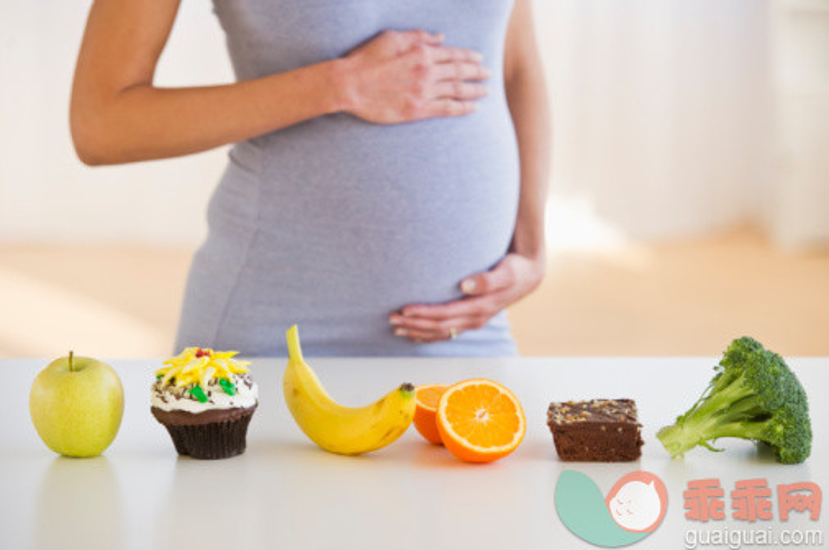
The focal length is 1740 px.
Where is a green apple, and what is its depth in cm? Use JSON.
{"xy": [77, 406], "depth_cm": 135.6}
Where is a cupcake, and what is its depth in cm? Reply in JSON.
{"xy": [205, 401], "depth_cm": 134.2}
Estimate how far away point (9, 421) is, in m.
1.48
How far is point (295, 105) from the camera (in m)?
1.78
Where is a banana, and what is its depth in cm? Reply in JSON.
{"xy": [338, 416], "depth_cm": 138.3}
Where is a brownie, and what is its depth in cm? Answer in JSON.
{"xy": [595, 429], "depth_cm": 134.9}
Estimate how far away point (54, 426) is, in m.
1.35
